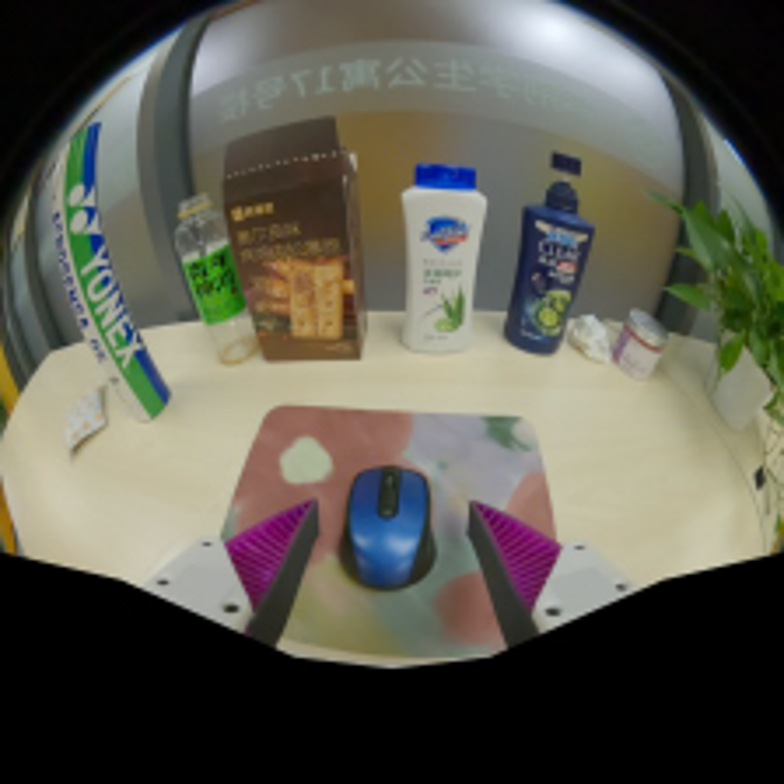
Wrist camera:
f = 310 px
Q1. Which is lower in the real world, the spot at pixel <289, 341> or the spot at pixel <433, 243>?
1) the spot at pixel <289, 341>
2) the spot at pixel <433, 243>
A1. 1)

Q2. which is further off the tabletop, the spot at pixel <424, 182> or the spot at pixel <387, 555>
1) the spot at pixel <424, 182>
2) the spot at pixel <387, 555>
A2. 1)

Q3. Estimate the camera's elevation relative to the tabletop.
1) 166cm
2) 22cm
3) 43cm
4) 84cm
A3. 2)

